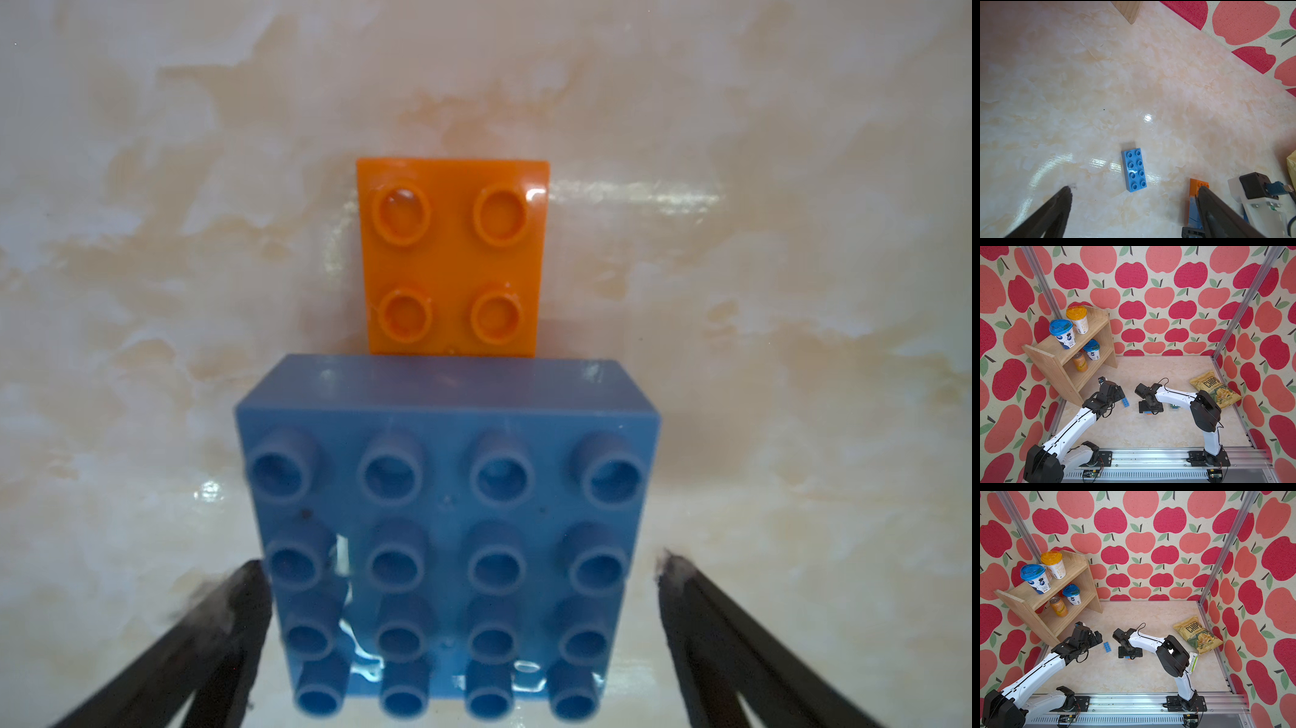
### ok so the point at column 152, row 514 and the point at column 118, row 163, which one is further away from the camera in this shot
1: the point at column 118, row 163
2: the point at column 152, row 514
2

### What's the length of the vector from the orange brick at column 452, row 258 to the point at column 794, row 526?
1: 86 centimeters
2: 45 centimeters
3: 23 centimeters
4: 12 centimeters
4

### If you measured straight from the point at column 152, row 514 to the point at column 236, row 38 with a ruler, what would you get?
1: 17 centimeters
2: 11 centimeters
2

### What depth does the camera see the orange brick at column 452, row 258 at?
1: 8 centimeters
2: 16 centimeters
1

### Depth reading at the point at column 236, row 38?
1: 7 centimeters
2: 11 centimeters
1

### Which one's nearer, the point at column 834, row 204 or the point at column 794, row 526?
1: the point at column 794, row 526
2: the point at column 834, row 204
2

